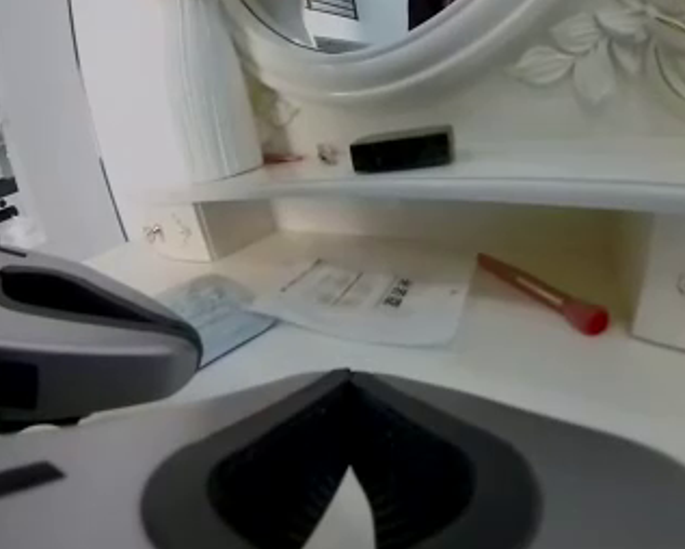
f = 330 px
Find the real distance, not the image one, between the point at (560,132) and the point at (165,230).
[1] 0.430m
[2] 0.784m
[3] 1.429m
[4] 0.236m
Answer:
1
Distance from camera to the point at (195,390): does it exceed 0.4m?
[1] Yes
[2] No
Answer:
2
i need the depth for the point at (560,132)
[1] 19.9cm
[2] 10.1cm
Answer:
1
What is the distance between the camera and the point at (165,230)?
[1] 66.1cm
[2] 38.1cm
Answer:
2
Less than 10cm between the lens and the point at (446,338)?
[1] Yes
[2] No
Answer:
2
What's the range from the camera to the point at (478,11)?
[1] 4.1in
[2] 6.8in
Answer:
2
